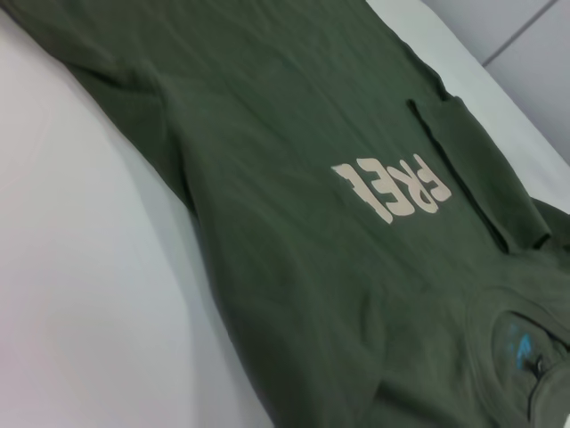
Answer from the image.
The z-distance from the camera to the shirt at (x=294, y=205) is 0.307 m.
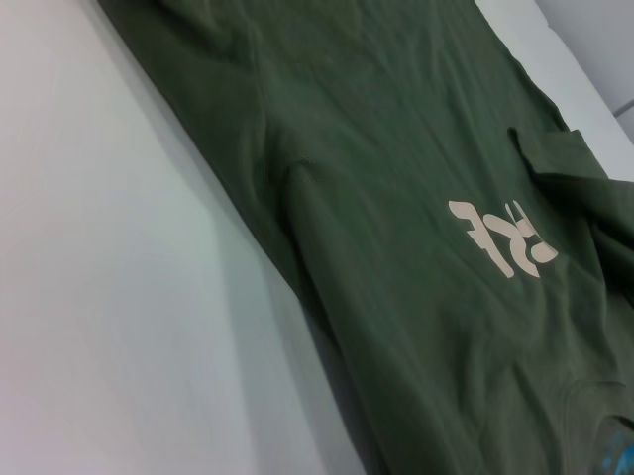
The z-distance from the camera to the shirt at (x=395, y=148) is 0.340 m.
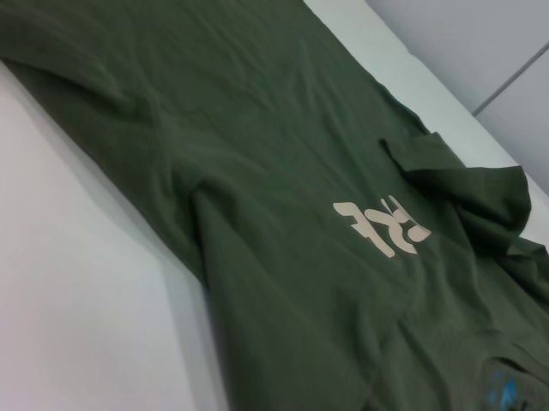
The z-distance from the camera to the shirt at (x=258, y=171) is 0.344 m.
